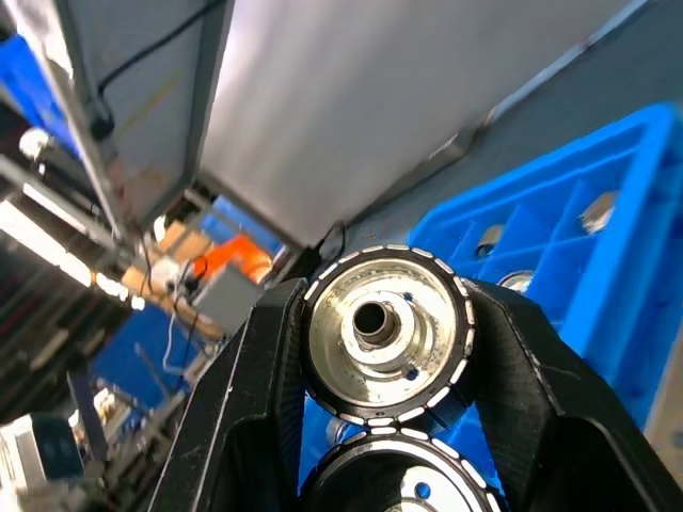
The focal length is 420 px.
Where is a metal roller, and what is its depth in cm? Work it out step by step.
Location: (390, 347)
Edge pixels: (385, 425), (395, 245)
Apparent size = √((395 - 385)² + (425 - 245)²) = 180 px
Actual size ≈ 3.8 cm
Depth = focal length × actual size / apparent size = 420 × 3.8 / 180 = 8.9 cm
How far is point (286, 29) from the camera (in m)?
0.698
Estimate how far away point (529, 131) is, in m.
0.481
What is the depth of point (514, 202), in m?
0.309
